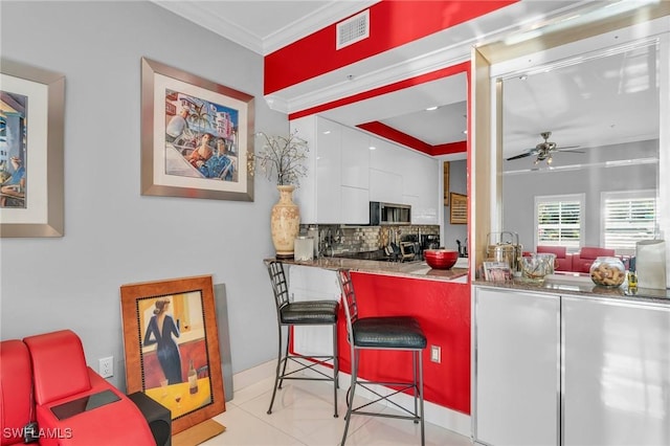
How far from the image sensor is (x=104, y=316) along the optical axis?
2.17m

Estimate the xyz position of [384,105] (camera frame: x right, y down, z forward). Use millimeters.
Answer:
(429, -1017, 2965)

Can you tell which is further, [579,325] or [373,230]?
[373,230]

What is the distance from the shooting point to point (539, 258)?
2090 mm

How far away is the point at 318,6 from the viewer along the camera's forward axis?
2.52 meters

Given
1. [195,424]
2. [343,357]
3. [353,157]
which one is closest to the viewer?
[195,424]

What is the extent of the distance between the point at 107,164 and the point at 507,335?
2.66 metres

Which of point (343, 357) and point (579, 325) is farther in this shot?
point (343, 357)

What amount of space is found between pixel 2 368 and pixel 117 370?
821 millimetres

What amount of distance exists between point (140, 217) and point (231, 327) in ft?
3.74

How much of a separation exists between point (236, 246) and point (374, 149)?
2.15 meters

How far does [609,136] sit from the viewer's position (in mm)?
2027

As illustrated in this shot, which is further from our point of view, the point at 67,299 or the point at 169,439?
the point at 67,299

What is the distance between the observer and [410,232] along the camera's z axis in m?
5.57

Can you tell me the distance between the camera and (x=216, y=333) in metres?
2.64

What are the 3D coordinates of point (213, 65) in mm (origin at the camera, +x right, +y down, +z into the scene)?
(-970, -1253, 2730)

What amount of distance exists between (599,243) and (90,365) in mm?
3194

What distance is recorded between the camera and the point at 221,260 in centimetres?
279

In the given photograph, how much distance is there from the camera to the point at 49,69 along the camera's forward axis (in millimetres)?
1947

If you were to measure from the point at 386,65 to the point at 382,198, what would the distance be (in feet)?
6.82

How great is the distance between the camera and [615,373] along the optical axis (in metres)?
1.71

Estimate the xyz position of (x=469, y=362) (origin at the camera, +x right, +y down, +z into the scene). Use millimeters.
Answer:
(896, 931, 2287)

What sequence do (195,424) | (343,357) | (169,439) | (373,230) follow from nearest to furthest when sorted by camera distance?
(169,439), (195,424), (343,357), (373,230)
